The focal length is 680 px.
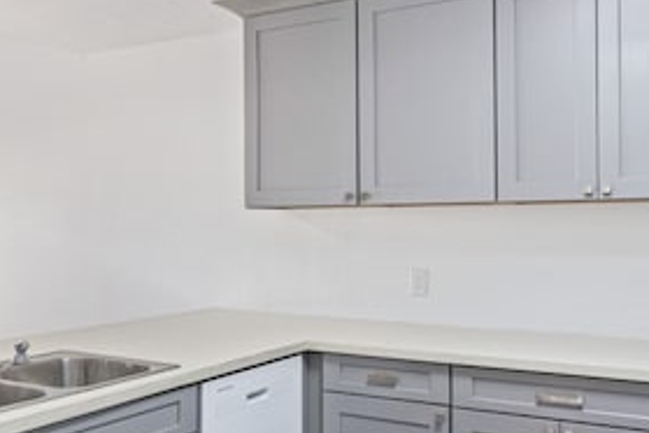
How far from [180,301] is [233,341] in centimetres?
114

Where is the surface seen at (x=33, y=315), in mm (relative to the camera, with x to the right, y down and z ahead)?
(-1721, 590, 4086)

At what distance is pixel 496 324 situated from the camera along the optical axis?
108 inches

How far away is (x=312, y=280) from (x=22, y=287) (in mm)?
2003

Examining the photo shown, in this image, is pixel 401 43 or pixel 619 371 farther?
pixel 401 43

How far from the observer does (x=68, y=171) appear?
396 cm

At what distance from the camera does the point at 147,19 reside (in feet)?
10.7

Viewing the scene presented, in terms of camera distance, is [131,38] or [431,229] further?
[131,38]

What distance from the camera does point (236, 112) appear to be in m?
3.38

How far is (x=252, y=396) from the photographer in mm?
2269

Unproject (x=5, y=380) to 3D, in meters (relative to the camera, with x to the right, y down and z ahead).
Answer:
(-0.93, 0.48, 2.02)

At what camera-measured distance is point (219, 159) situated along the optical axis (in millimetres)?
3427

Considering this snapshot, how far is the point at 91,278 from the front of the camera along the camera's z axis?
386cm

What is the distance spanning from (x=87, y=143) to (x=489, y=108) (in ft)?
7.94

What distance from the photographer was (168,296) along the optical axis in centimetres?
359

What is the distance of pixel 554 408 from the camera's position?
2096mm

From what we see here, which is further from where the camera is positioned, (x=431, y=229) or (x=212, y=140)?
(x=212, y=140)

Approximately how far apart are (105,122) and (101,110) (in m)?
0.08

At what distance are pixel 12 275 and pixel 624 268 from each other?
3.43m

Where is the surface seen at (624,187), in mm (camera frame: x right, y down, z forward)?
(1003, -96, 2219)

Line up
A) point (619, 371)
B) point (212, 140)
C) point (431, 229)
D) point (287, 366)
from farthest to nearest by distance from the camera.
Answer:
point (212, 140)
point (431, 229)
point (287, 366)
point (619, 371)

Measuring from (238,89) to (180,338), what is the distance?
1360 millimetres

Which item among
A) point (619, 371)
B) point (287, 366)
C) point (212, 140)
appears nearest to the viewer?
point (619, 371)
